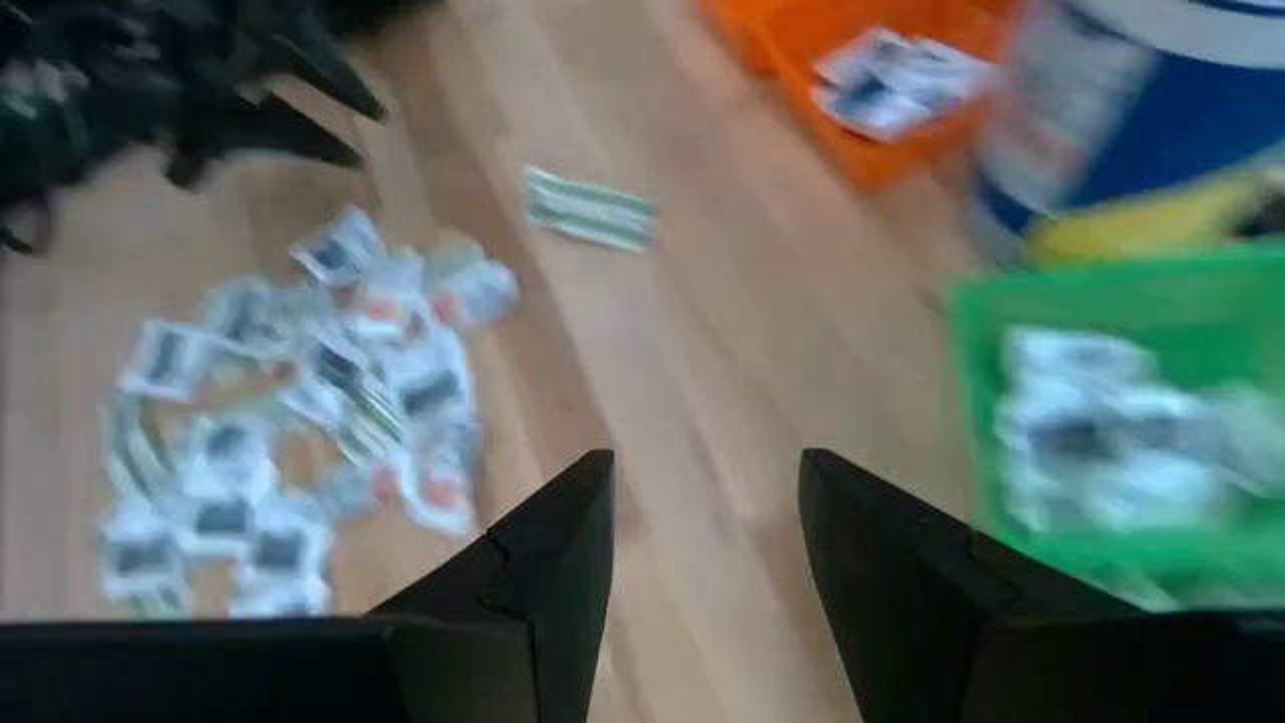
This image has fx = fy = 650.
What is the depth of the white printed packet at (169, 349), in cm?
44.5
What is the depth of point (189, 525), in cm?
38.6
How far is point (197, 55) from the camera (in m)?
0.35
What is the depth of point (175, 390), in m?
0.42
